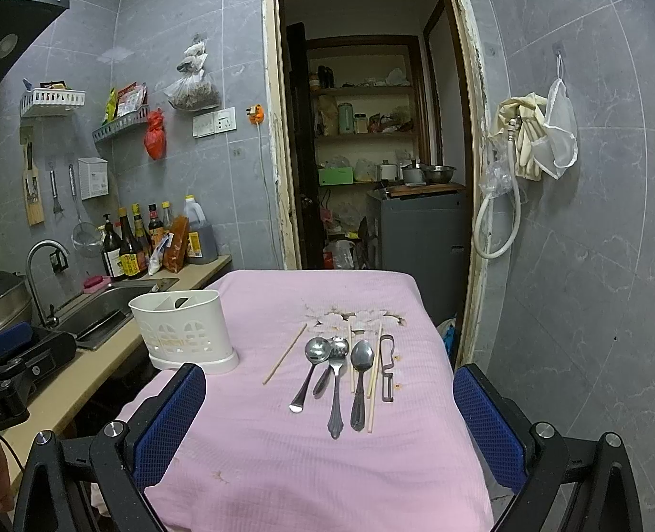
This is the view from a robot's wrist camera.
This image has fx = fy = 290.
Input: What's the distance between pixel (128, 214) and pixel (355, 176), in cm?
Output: 160.0 cm
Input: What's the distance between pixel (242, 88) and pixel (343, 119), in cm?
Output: 133.6 cm
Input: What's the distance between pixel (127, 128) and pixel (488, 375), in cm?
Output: 184.1 cm
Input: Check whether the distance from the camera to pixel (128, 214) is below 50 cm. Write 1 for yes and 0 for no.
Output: 0
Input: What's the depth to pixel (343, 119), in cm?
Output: 203.9 cm
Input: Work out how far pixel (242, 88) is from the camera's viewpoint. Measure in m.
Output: 0.867 m
